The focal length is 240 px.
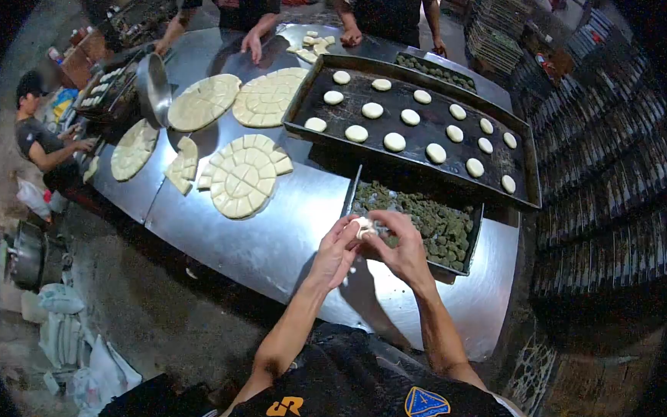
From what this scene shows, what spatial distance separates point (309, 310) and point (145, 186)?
78.5 cm

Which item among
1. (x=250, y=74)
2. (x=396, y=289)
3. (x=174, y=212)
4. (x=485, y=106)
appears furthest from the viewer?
(x=250, y=74)

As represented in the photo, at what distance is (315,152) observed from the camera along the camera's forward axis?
70.2 centimetres

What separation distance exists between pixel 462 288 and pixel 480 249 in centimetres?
12.7

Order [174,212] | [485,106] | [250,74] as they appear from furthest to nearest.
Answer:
[250,74] > [485,106] > [174,212]

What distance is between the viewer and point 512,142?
64.3 cm

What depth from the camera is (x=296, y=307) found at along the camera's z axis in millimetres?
386

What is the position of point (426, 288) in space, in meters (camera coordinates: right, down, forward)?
(0.155, 0.129, 0.350)

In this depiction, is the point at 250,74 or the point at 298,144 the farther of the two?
the point at 250,74

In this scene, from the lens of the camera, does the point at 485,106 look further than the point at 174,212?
Yes

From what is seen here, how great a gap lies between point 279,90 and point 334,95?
0.818 ft

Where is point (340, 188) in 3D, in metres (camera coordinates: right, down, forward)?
(0.021, -0.058, 0.671)

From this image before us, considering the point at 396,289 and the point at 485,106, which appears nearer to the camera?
the point at 396,289

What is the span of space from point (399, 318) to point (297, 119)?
0.620 m

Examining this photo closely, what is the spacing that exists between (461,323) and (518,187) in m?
0.470

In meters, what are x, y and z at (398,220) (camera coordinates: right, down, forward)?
(0.110, 0.020, 0.388)

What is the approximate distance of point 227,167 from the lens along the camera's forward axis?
67.6cm

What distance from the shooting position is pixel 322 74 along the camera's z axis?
706 mm

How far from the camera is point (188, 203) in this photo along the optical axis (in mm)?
645

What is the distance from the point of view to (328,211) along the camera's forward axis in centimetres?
64.6

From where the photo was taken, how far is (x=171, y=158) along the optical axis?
2.324ft

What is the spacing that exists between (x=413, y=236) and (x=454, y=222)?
0.316 metres

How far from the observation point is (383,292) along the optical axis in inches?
22.56
